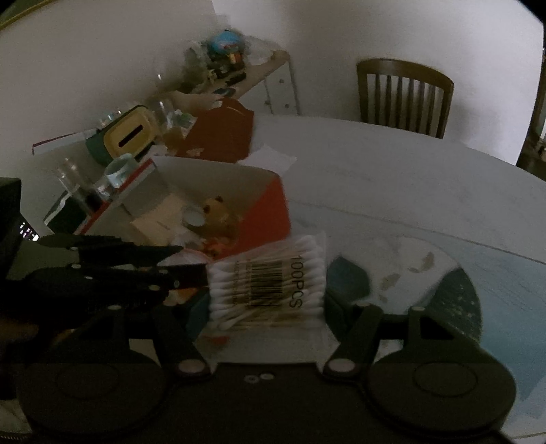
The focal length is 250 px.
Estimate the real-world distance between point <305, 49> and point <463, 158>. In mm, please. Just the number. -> 946
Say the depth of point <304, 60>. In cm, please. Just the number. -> 103.7
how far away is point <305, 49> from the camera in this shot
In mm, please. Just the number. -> 980
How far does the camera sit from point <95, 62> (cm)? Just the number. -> 53.5
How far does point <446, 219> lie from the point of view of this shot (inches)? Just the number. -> 13.6
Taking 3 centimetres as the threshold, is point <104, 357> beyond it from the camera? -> Yes.
